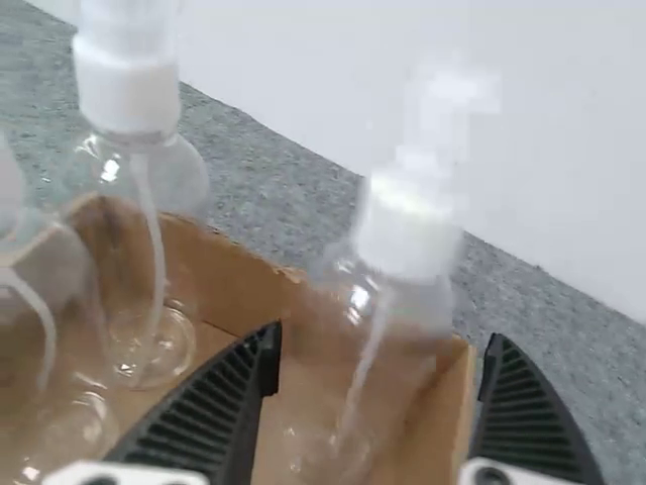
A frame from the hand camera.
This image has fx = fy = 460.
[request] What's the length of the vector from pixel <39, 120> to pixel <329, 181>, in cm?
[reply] 19.9
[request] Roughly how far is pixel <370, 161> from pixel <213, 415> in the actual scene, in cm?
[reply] 25.7
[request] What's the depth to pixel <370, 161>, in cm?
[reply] 32.3
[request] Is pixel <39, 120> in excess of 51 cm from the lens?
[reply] No.
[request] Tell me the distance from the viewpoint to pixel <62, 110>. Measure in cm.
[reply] 31.8
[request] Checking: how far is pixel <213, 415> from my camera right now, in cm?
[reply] 9.0
